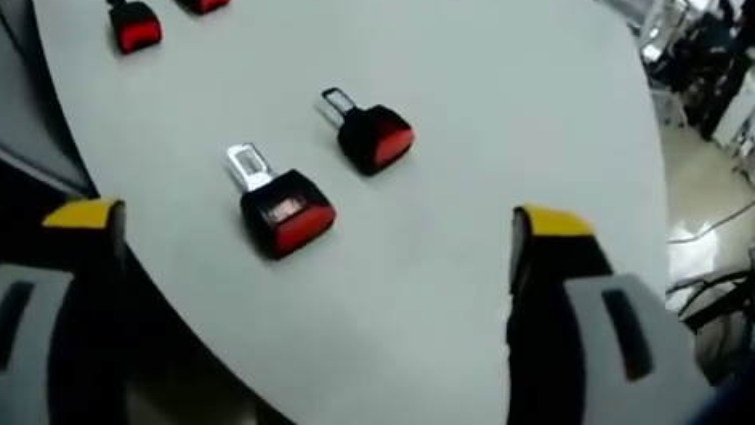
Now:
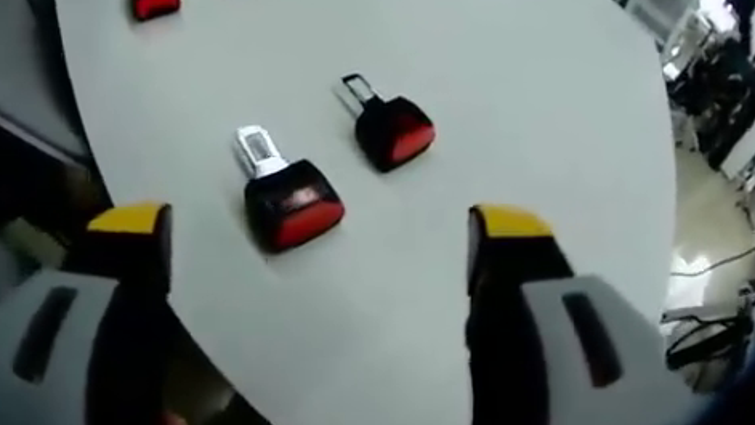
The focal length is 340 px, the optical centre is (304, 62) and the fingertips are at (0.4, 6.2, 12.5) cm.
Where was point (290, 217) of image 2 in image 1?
[286, 224]
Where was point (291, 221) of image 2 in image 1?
[286, 227]
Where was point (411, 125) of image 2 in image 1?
[391, 130]
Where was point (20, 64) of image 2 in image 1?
[12, 101]
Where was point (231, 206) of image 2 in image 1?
[229, 218]
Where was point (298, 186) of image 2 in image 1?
[290, 195]
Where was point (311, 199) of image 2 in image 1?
[303, 205]
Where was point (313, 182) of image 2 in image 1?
[303, 189]
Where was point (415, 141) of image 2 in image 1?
[396, 145]
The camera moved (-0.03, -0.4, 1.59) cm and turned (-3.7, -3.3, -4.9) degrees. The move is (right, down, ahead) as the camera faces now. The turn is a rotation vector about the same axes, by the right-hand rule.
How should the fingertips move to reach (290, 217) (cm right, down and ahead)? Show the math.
Match in image 1: (286, 224)
Lens distortion: too large to triangulate
Depth by eye ≈ 18.1 cm
Right of the camera ≈ -0.8 cm
Down from the camera ≈ 8.9 cm
Offset = (right, down, depth) − fingertips = (-0.8, 8.9, 18.1) − (0.4, 6.2, 12.5) = (-1.2, 2.7, 5.6) cm
Is that point where the fingertips would close? no
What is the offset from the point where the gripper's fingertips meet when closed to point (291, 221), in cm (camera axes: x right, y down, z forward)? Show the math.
Match in image 1: (286, 227)
Lens distortion: too large to triangulate
Depth by eye ≈ 18.0 cm
Right of the camera ≈ -0.8 cm
Down from the camera ≈ 9.1 cm
Offset = (right, down, depth) − fingertips = (-0.8, 9.1, 18.0) − (0.4, 6.2, 12.5) = (-1.2, 2.9, 5.5) cm
Is that point where the fingertips would close? no
